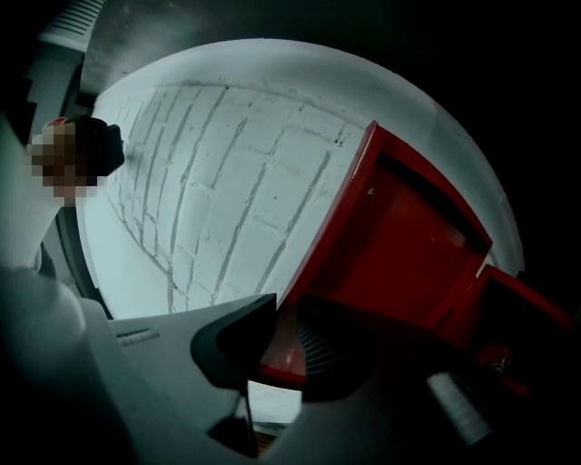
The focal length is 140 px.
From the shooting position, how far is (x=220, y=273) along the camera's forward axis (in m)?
0.213

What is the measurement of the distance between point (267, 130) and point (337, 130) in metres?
0.089

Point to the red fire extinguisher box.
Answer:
(399, 245)

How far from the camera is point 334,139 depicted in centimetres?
14.5

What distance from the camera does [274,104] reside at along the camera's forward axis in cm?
14.3

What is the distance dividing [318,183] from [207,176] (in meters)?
0.161

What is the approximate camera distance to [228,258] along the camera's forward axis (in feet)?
0.669

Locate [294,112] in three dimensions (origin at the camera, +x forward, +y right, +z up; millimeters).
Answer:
(143, 5, 152)

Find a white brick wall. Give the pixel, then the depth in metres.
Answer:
(227,182), 0.177 metres

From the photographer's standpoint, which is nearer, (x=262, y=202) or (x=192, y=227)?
(x=262, y=202)

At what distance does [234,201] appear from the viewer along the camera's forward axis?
0.182 meters

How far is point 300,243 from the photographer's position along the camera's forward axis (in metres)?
0.182

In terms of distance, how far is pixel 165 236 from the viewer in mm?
217

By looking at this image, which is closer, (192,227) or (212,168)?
(212,168)

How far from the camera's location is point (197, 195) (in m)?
0.188

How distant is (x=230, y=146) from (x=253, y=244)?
14.4 cm

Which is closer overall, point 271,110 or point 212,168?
point 271,110

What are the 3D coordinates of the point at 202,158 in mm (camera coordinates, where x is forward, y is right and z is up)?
(174, -134, 111)

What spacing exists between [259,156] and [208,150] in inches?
3.39
